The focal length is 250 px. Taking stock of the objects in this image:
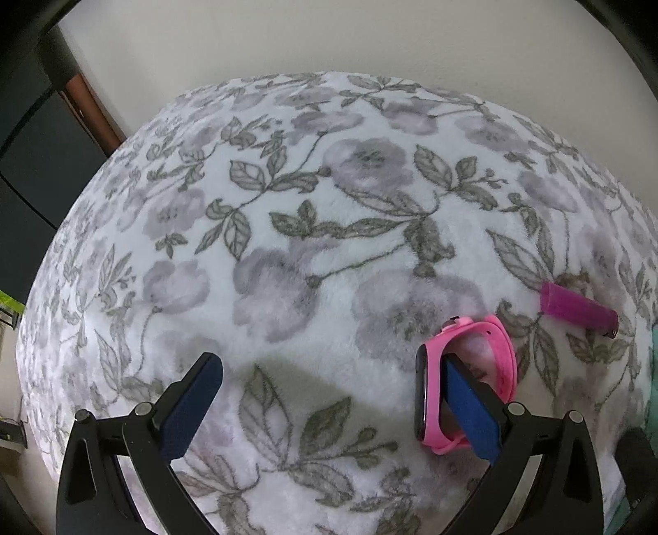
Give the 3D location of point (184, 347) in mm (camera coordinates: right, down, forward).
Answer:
(-86, 38, 130)

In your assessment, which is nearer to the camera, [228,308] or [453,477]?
[453,477]

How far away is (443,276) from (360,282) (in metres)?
0.045

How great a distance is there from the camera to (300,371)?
11.8cm

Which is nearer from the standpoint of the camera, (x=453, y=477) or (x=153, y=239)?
(x=453, y=477)

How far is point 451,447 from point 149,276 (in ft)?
0.722

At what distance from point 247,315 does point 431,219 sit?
12.2 cm

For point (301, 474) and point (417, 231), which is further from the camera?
point (417, 231)

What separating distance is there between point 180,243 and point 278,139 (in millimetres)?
124

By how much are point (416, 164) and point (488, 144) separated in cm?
8.4

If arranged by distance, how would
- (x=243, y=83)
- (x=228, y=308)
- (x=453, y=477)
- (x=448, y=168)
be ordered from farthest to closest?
(x=243, y=83), (x=448, y=168), (x=228, y=308), (x=453, y=477)

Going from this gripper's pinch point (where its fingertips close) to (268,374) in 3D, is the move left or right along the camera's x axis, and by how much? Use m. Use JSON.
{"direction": "left", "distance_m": 0.030}

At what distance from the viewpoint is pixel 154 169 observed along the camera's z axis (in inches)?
8.94

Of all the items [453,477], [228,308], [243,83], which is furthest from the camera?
[243,83]

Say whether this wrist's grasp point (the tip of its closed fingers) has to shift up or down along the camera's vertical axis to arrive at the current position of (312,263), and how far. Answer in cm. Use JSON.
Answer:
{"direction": "up", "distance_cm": 4.5}

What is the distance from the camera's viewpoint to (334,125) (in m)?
0.196

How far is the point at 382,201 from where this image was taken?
15.2cm

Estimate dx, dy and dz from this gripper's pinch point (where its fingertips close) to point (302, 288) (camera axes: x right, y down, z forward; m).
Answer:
(-0.014, -0.032, 0.005)

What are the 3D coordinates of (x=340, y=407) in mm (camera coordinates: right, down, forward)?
(6, 58, 108)

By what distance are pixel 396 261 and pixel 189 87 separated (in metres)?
0.604

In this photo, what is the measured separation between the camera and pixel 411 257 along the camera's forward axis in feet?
0.439

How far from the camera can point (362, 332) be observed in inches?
4.78

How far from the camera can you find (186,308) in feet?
0.465

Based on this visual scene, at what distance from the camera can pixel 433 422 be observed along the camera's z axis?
0.087m

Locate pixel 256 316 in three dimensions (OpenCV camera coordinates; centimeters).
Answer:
(-3.9, 1.8, 13.3)

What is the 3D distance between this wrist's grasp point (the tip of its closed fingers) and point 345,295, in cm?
3.0

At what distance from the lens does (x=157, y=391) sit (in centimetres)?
12.1
